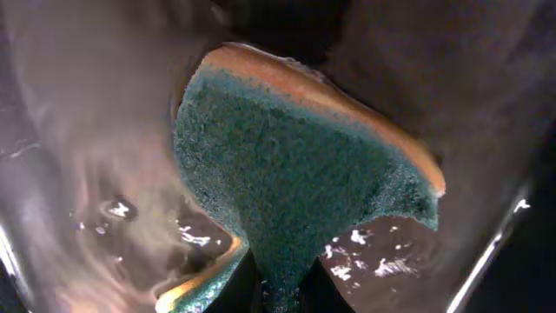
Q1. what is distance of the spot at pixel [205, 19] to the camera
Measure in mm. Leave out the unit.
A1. 70

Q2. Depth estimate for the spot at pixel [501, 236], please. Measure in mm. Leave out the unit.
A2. 101

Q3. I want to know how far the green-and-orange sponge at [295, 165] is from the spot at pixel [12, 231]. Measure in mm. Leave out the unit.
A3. 111

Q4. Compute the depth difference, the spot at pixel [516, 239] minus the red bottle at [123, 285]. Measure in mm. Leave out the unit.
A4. Red bottle not found

